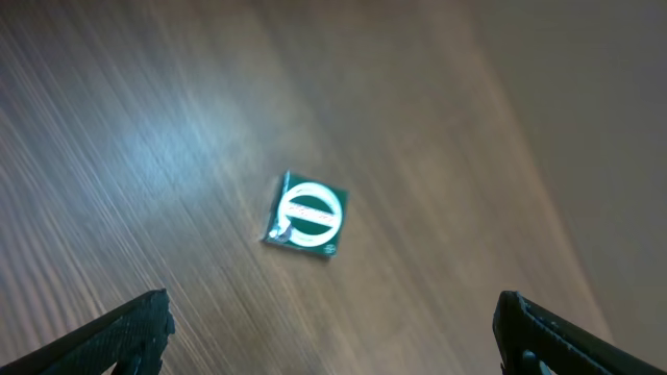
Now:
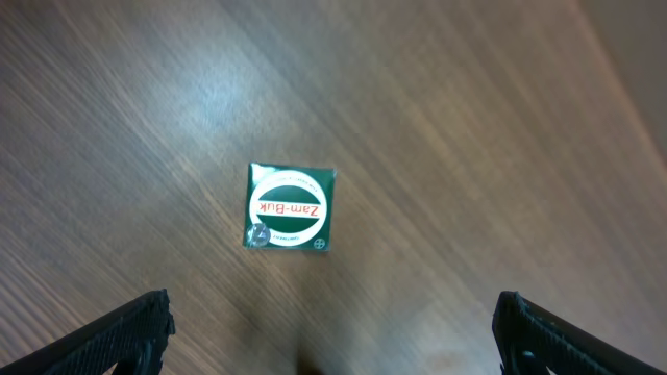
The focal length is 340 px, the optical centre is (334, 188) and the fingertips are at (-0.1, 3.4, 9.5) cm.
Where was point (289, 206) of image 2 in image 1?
[311, 212]
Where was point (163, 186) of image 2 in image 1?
[203, 178]
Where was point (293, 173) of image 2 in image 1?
[318, 186]
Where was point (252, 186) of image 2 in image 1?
[283, 191]
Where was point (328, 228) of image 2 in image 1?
[339, 237]
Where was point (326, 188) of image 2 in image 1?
[342, 203]
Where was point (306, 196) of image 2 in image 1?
[326, 207]
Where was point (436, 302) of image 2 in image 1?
[407, 326]
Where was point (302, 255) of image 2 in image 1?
[306, 261]
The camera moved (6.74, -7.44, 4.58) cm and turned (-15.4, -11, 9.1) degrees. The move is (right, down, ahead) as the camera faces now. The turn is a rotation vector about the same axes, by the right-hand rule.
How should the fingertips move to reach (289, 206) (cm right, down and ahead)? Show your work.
Match in image 1: (311, 212)
Lens distortion: small
Corrected for the turn = (311, 212) rotated by (15.4, 11, -9.1) degrees = (374, 118)
Shift in y = 118 - 206 = -88 px
Pixels from centre = 118 - 188 = -70 px
Depth = (focal length × move down - pixels from centre × move ahead) / shift = (340 × (-7.44) - (-70) × 4.58) / (-88) = (-2529.6 - (-320.6)) / (-88) = -2209 / (-88) = 25.1 cm
Right of the camera = (x - centre x) × depth / focal length = (289 - 334) × 25.1 / 340 = -3.3 cm
Down from the camera = (y - centre y) × depth / focal length = (206 - 188) × 25.1 / 340 = 1.3 cm
Offset = (right, down, depth) - fingertips = (-3.3, 1.3, 25.1) - (-0.1, 3.4, 9.5) = (-3.2, -2.1, 15.6) cm
Between the fingers? no
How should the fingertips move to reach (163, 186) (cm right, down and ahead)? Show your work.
Match in image 1: (203, 178)
Lens distortion: small
Corrected for the turn = (203, 178) rotated by (15.4, 11, -9.1) degrees = (263, 103)
Shift in x = 263 - 163 = 100 px
Pixels from centre = 263 - 334 = -71 px
Depth = (focal length × move right - pixels from centre × move ahead) / shift = (340 × 6.74 - (-71) × 4.58) / 100 = (2291.6 - (-325.18)) / 100 = 2616.78 / 100 = 26.2 cm
Right of the camera ≈ -13.4 cm
Down from the camera ≈ -0.1 cm
Offset = (right, down, depth) - fingertips = (-13.4, -0.1, 26.2) - (-0.1, 3.4, 9.5) = (-13.3, -3.5, 16.7) cm
Between the fingers? no
